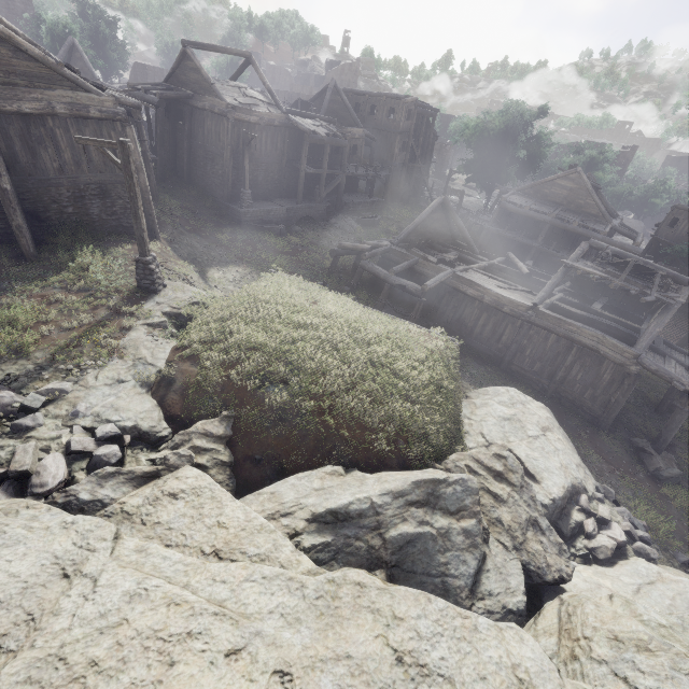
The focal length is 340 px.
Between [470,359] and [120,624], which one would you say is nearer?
[120,624]

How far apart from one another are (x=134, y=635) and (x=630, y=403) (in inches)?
889

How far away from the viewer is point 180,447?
8117mm

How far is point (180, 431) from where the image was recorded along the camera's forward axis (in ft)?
28.7

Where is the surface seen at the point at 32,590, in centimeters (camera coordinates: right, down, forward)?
(-441, 348, 488)

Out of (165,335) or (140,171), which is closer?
(165,335)

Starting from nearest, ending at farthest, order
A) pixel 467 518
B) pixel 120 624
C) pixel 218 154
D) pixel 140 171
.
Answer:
pixel 120 624, pixel 467 518, pixel 140 171, pixel 218 154

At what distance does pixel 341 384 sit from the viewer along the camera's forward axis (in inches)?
383

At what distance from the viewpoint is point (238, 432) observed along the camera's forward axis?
28.8 feet

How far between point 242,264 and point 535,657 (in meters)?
20.7

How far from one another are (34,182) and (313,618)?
18045mm

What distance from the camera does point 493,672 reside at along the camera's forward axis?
455 cm

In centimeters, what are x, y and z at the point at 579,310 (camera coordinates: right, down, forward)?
(1226, -177, 1795)

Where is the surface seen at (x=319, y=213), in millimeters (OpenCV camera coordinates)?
(-2127, -10999, 28969)

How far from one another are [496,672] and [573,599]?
297 centimetres

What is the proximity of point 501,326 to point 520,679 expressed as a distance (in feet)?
51.6

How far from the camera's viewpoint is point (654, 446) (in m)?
14.7

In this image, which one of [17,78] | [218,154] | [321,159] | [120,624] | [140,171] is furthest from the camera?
[321,159]

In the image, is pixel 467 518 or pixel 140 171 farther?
pixel 140 171

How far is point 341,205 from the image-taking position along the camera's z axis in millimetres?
31328

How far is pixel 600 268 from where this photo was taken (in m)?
17.5

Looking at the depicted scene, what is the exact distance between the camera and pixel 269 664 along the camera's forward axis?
435cm

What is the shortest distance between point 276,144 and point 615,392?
26.7 meters
